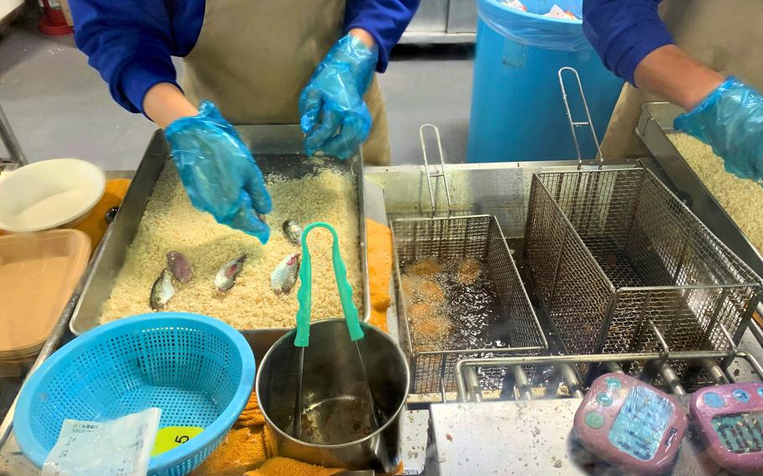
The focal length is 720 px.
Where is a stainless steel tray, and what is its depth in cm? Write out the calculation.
Pixel: (147, 173)
Edges: (84, 287), (358, 156)
Size in pixels = sqrt((358 - 84)^2 + (287 - 156)^2) = 304 px
True size ≈ 48.5 cm
Distance = focal length * true size / size in pixels = 720 * 48.5 / 304 = 114.9 cm
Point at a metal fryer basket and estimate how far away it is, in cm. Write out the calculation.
Pixel: (497, 272)
Edges: (447, 219), (489, 388)
Size in pixels = sqrt((489 - 447)^2 + (388 - 219)^2) = 174 px
True size ≈ 27.0 cm
Distance = focal length * true size / size in pixels = 720 * 27.0 / 174 = 111.7 cm
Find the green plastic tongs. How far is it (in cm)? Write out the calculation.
Pixel: (306, 317)
Edges: (299, 436), (321, 221)
Size in pixels = sqrt((321 - 299)^2 + (436 - 221)^2) = 216 px
True size ≈ 23.6 cm
Distance = focal length * true size / size in pixels = 720 * 23.6 / 216 = 78.7 cm
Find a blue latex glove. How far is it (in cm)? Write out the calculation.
Pixel: (220, 172)
Edges: (186, 118), (265, 242)
Size in pixels = sqrt((265 - 186)^2 + (242 - 118)^2) = 147 px
True size ≈ 19.3 cm
Distance = focal length * true size / size in pixels = 720 * 19.3 / 147 = 94.5 cm
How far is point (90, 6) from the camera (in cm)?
100.6
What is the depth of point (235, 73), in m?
1.19
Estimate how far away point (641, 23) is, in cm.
103.4
